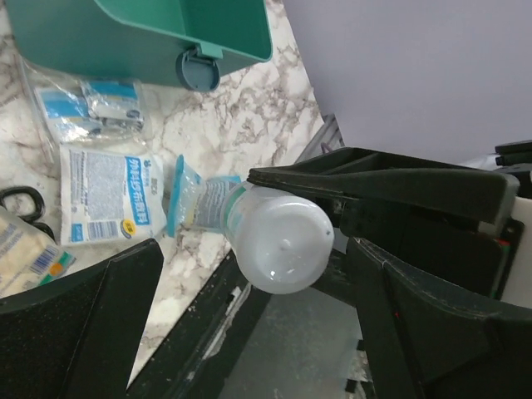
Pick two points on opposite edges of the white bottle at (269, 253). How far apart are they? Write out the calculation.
Physical size ≈ 4.4 cm
Edges: (259, 288), (287, 193)
Apparent size = √((287 - 259)² + (288 - 193)²) = 99 px
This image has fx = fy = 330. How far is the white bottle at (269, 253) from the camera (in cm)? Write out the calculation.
Distance from the camera = focal length × physical size / apparent size = 330 × 4.4 / 99 = 14.7 cm
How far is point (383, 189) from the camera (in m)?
0.161
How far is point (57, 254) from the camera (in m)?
0.259
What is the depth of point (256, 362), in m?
0.496
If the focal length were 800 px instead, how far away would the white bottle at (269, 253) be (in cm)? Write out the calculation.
Distance from the camera = focal length × physical size / apparent size = 800 × 4.4 / 99 = 35.6 cm
